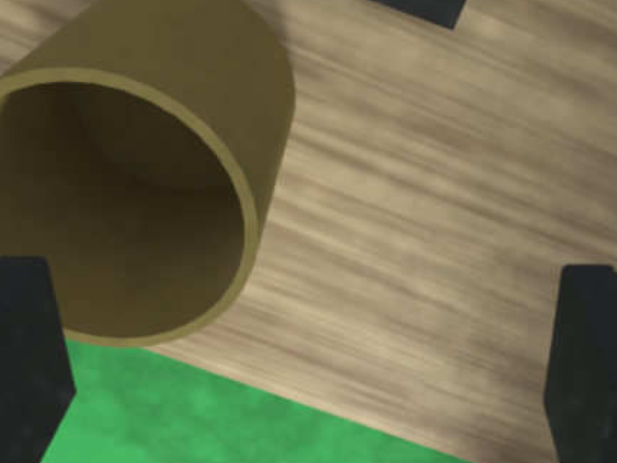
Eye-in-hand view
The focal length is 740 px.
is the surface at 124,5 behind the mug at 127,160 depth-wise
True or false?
false
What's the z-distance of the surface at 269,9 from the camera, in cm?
The surface at 269,9 appears at a camera distance of 21.8 cm.
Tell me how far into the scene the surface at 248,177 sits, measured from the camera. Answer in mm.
The depth of the surface at 248,177 is 162 mm.
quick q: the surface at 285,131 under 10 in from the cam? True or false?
true
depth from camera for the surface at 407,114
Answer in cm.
In camera coordinates, the surface at 407,114 has a depth of 23.2 cm.
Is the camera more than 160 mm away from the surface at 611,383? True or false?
false
